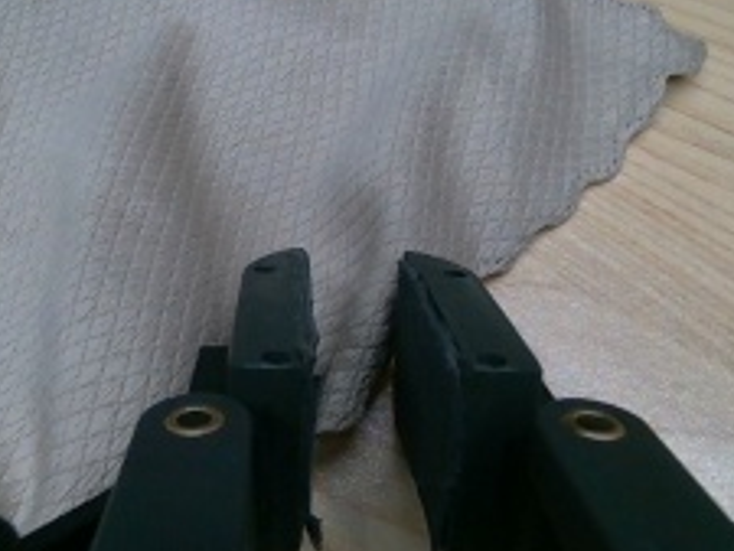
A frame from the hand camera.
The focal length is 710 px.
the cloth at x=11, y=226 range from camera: 12.2 centimeters
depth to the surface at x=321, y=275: 10.2 centimeters
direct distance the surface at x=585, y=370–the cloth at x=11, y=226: 10.1 centimeters
